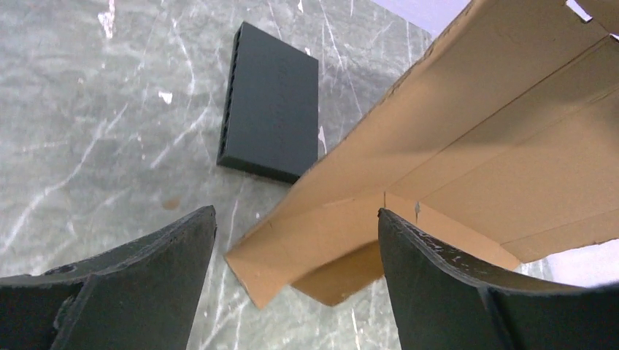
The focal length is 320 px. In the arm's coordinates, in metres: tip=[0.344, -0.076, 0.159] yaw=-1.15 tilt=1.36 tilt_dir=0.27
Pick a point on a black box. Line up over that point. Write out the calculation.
Black box: pixel (269, 123)
Going straight down, the gripper lands at: (197, 256)
Offset right in the picture ≈ 0.042 m
Offset up in the picture ≈ 0.130 m
Picture right, in the arm's axes = (cos(yaw), sin(yaw)) = (cos(-1.15), sin(-1.15)) = (0.408, -0.913)
Picture up, in the arm's axes = (-sin(yaw), cos(yaw)) = (0.913, 0.408)
Move = offset right × picture right + offset up × picture up = 0.042 × (0.408, -0.913) + 0.130 × (0.913, 0.408) = (0.136, 0.015) m
Target = tip + move = (0.344, -0.076) + (0.136, 0.015) = (0.480, -0.061) m
Length of the move = √(0.136² + 0.015²) = 0.137 m
Lined up already (within 0.02 m)? 0.137 ≥ 0.02, so no
